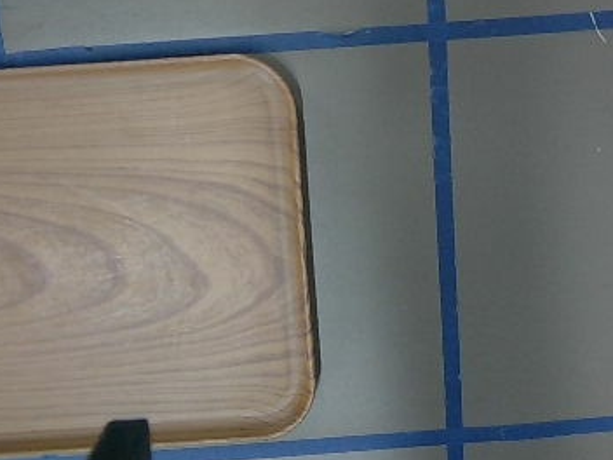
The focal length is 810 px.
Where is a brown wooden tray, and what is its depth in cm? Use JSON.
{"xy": [30, 248], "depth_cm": 46.0}
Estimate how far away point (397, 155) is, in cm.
45.7
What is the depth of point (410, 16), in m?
0.445
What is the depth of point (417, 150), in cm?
45.7
